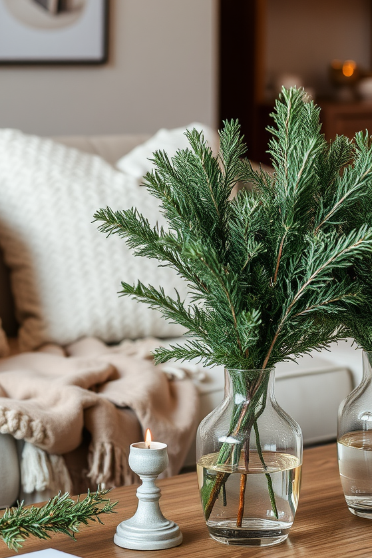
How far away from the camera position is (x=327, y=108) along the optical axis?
4.35 meters

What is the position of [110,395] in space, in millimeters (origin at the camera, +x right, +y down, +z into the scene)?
(-132, 202, 2015)

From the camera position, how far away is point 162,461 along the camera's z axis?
1.20 metres

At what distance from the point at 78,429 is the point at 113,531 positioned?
60cm

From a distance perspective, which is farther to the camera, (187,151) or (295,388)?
(295,388)

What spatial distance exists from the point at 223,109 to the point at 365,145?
352 cm

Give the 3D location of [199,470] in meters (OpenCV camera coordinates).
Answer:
(0.02, 0.21, 1.24)

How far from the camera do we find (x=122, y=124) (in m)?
3.72

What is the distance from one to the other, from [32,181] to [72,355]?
38 cm

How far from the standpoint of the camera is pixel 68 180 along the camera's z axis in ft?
8.00

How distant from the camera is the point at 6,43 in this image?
3433mm

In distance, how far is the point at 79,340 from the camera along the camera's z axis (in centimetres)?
240

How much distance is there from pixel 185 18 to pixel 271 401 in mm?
2716

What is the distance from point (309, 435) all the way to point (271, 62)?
3.02 m

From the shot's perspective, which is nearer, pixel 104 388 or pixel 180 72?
pixel 104 388

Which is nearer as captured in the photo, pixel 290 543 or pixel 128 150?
pixel 290 543

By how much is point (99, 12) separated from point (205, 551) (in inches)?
104

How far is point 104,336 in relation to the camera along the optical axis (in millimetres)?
2404

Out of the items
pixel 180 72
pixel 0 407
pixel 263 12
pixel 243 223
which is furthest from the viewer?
pixel 263 12

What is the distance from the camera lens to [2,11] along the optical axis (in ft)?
11.2

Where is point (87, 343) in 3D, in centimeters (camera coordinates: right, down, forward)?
(-20, 13, 236)

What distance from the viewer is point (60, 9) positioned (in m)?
3.51

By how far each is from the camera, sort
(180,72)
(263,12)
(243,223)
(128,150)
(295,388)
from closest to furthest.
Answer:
(243,223) < (295,388) < (128,150) < (180,72) < (263,12)
